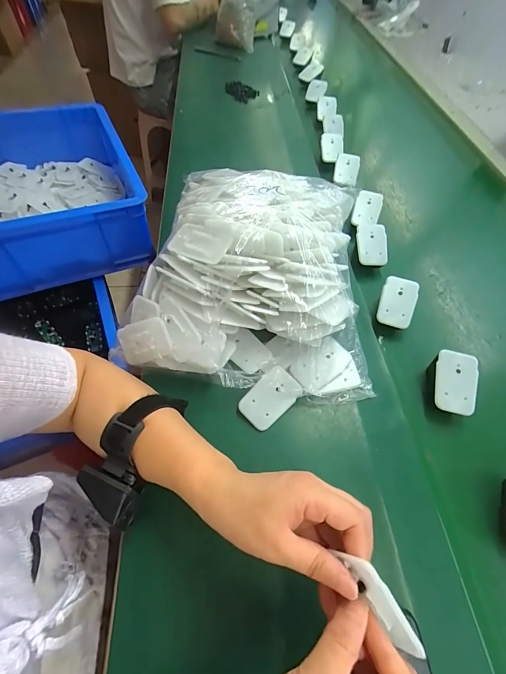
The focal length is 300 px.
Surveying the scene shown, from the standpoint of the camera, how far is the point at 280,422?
343 millimetres

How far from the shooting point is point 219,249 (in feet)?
1.079

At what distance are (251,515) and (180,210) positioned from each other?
0.340m

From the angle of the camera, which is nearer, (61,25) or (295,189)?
(295,189)

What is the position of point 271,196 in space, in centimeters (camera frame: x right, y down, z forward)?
(2.3, -17.5, 37.5)

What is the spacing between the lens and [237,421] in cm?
34.3

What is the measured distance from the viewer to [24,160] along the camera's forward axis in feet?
2.045

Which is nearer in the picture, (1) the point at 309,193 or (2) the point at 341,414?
(2) the point at 341,414

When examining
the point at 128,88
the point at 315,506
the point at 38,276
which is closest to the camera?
the point at 315,506

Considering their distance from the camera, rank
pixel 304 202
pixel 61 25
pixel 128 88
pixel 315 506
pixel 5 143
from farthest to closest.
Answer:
pixel 61 25
pixel 128 88
pixel 5 143
pixel 304 202
pixel 315 506

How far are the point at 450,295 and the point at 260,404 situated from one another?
33.2cm

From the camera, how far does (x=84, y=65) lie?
120.4 centimetres

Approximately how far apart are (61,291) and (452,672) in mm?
834

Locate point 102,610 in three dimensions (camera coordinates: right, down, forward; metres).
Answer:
(-0.148, 0.270, 0.298)

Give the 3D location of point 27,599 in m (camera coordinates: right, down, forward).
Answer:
(-0.141, 0.165, 0.190)

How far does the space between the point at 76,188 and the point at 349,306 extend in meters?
0.589

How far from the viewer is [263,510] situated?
0.203 metres

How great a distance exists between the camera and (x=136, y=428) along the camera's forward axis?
26.2 centimetres

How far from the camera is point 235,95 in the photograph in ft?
2.251

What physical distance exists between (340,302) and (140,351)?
231 millimetres

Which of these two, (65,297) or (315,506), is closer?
(315,506)

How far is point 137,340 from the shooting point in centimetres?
33.6

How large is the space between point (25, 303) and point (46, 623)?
0.550m
